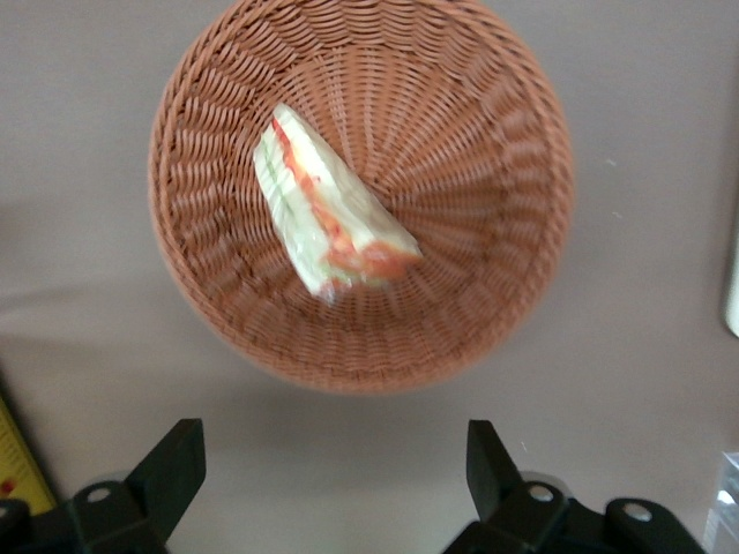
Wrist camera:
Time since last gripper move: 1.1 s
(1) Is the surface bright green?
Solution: No, it's grey.
(2) Which one is more in the foreground, the sandwich at (329, 218) or the surface at (27, 150)? Reply in plain English.
Solution: The sandwich at (329, 218) is closest.
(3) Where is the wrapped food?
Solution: The wrapped food is in the round woven basket.
(4) Checking: how far is the surface at (20, 264) from the surface at (210, 489)? Reply in plain English.
Solution: Straight line: 287 mm.
(5) I'd like to know the distance between the surface at (27, 150) and the sandwich at (329, 218). Reply in plain English.
Solution: It's about 284 mm.
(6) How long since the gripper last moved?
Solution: 1.1 s
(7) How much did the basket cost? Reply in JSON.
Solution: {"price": null, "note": "can't tell from the photo"}
(8) Which sits in front relative to the camera, the surface at (210, 489) or the surface at (329, 286)? Reply in plain English.
Solution: The nearer one is the surface at (329, 286).
